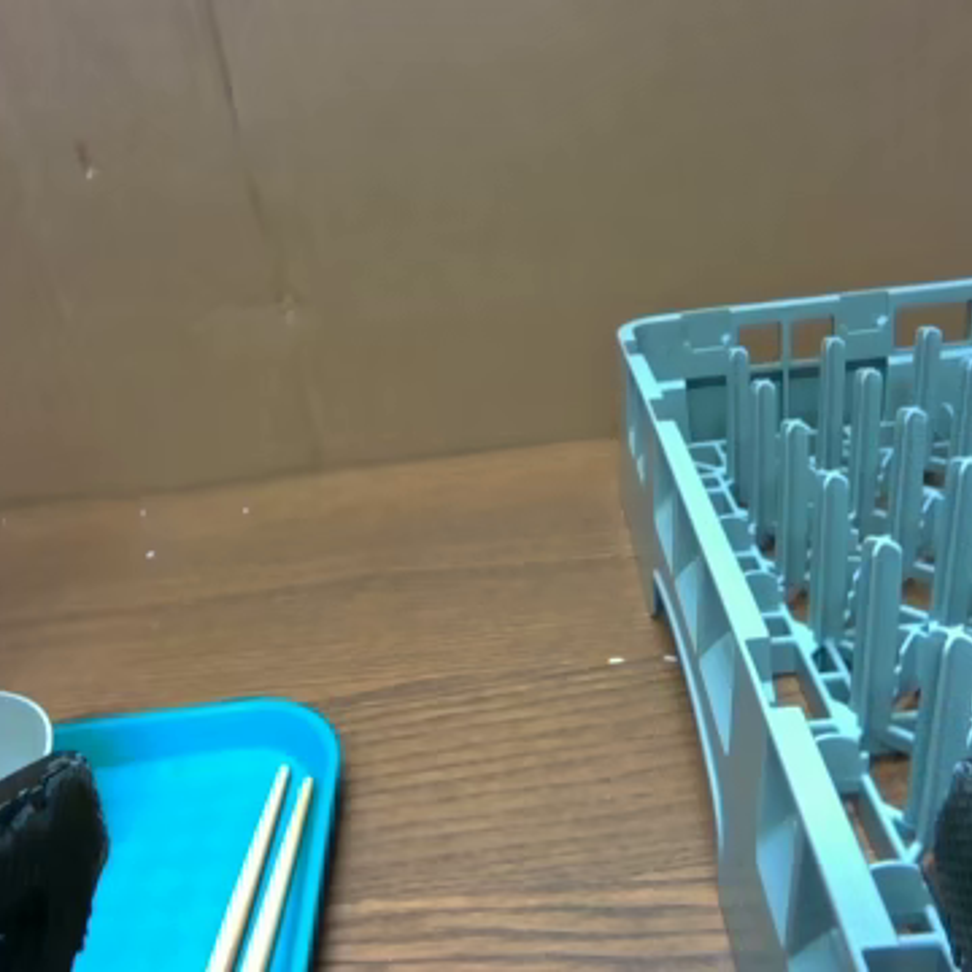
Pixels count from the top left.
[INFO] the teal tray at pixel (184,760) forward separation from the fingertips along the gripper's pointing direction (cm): 22.0
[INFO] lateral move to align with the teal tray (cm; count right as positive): -14.4
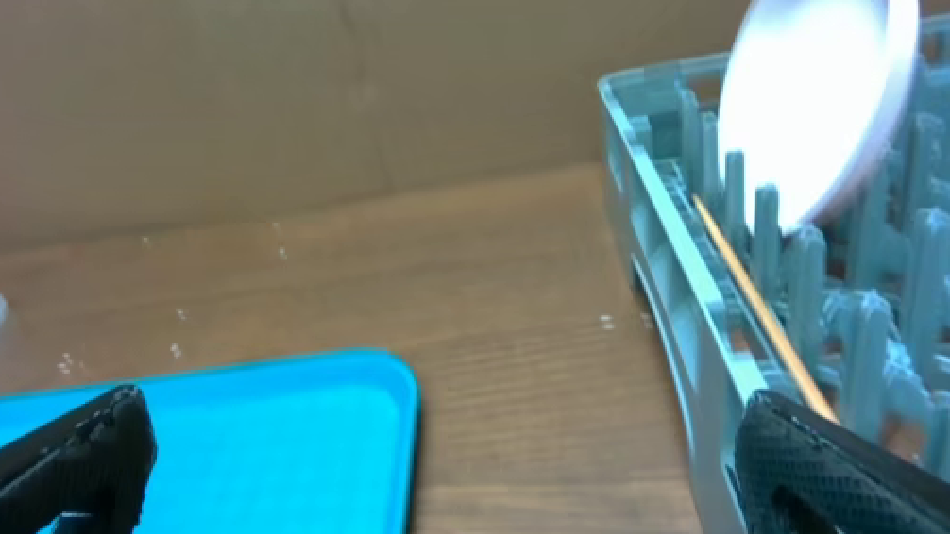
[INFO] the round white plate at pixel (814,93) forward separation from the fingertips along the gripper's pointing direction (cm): 29.1
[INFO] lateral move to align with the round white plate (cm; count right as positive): 22.3
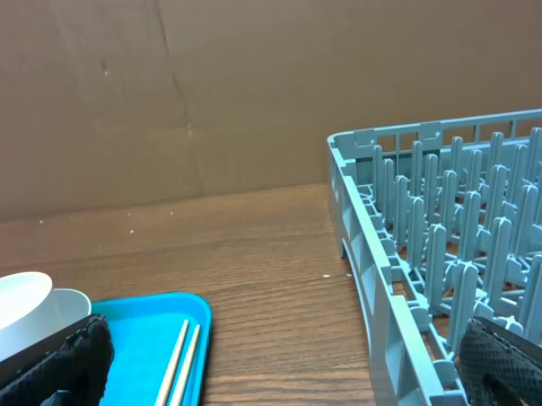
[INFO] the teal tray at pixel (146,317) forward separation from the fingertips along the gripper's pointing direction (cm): 22.0
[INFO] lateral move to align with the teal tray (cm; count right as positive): -14.5
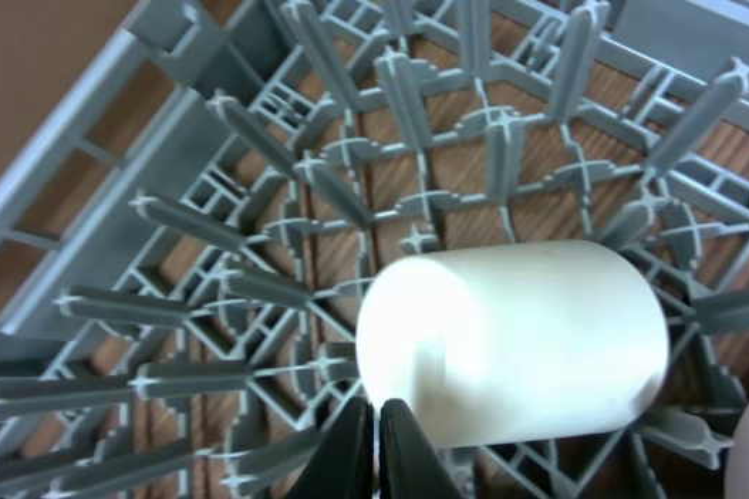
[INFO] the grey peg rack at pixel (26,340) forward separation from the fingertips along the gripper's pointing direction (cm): 13.8
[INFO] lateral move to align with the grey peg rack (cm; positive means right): -19.5
